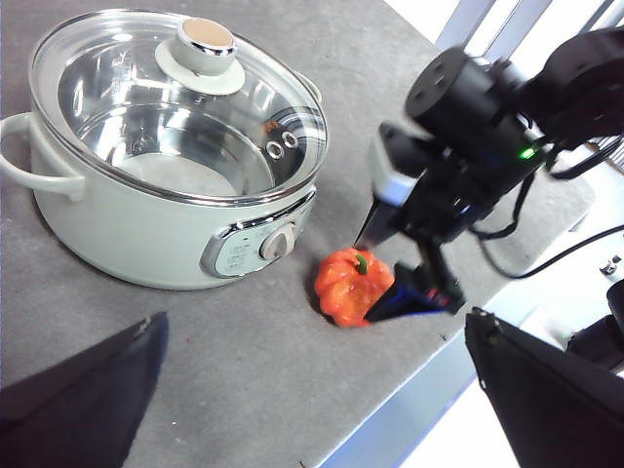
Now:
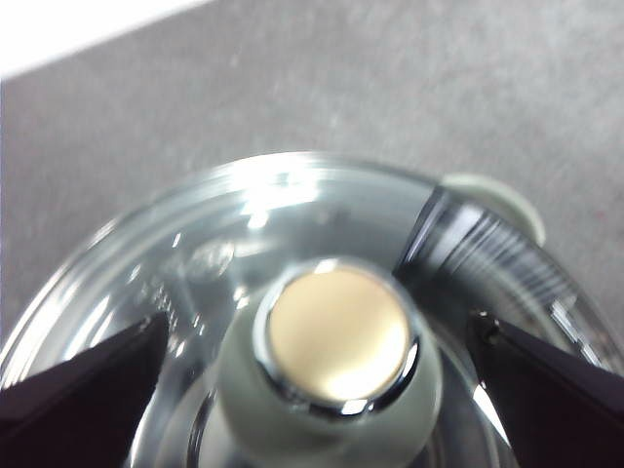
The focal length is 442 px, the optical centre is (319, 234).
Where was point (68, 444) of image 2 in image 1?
on the gripper
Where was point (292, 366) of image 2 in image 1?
[187, 38]
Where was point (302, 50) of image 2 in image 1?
[232, 14]
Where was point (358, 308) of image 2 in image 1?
[218, 37]
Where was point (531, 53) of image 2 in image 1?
[383, 73]
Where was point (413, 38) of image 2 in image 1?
[311, 37]
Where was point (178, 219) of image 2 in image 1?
[137, 20]
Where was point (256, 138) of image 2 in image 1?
hidden
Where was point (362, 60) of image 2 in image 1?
[272, 36]
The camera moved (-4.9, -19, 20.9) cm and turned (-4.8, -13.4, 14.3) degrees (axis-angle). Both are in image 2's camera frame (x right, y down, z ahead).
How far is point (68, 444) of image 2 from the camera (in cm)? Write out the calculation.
Match in image 1: it moves with the camera, so can't triangulate
Depth ≈ 8.6 cm
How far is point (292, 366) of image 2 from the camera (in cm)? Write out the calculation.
Match in image 1: (187, 38)
Lens distortion: small
Without the rotation = (187, 38) rotated by (4.8, 13.4, -14.3) degrees = (243, 30)
Disparity in y = 30 - 366 = -336 px
Pixels from centre = 30 - 234 = -204 px
Depth = (focal length * move down - pixels from centre * move ahead) / disparity = (442 * (-19) - (-204) * 20.9) / (-336) = (-8398 - (-4263.6)) / (-336) = -4134.4 / (-336) = 12.3 cm
